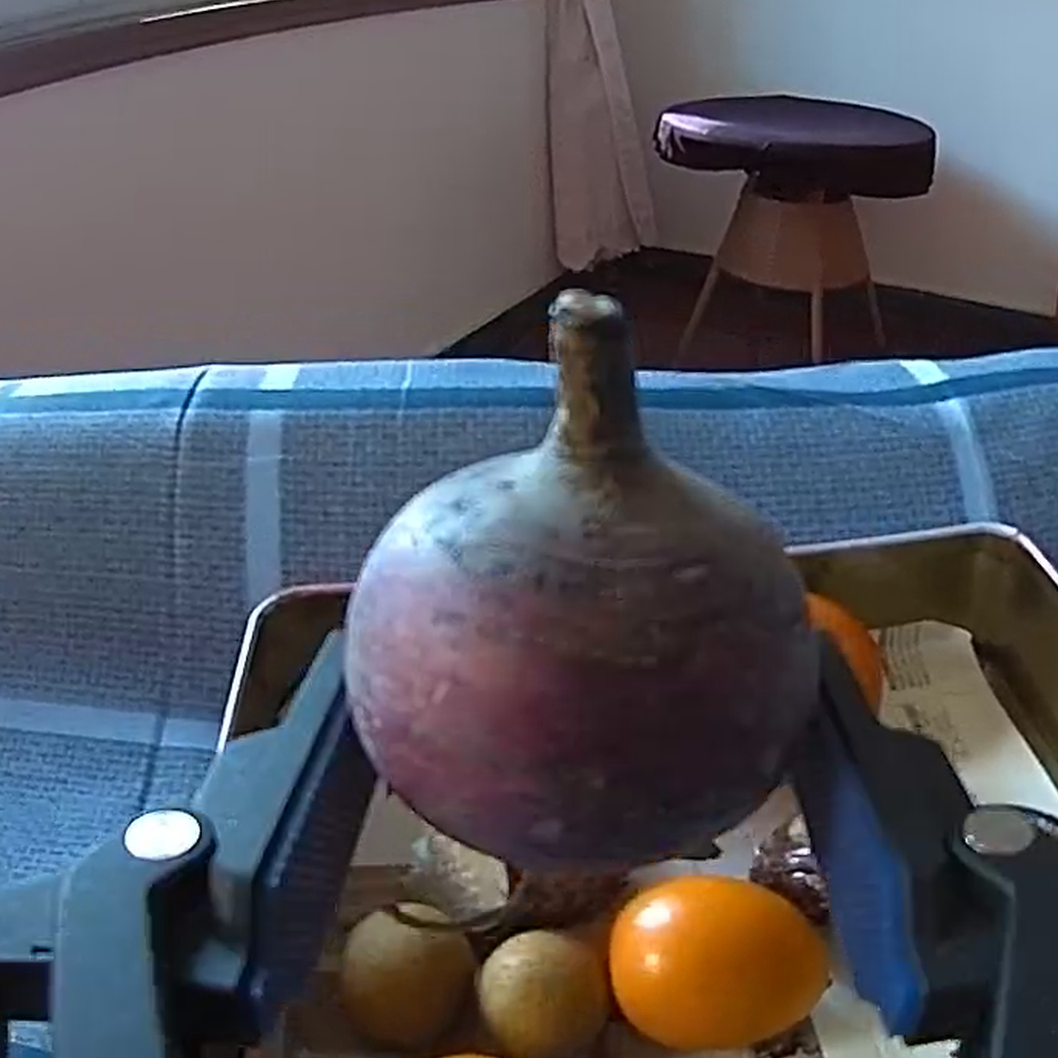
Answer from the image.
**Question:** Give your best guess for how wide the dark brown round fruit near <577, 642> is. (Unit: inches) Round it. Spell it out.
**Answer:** two inches

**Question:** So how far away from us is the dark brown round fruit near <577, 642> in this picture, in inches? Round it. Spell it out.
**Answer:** three inches

